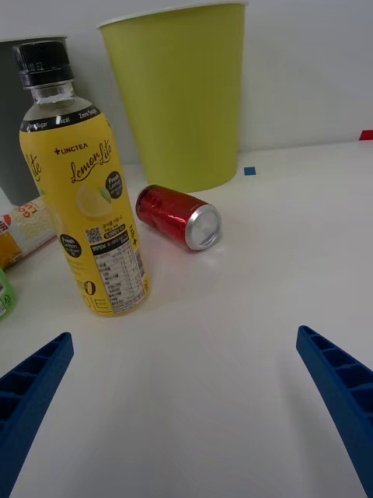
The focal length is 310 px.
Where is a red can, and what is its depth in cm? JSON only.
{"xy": [178, 216], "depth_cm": 32.7}
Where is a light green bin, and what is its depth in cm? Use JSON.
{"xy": [183, 93], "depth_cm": 39.0}
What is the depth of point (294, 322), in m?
0.245
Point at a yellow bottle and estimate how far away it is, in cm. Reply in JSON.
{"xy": [82, 183], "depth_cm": 20.2}
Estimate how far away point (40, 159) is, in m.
0.191
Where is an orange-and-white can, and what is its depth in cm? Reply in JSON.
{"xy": [22, 229], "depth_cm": 35.6}
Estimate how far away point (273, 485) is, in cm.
15.8
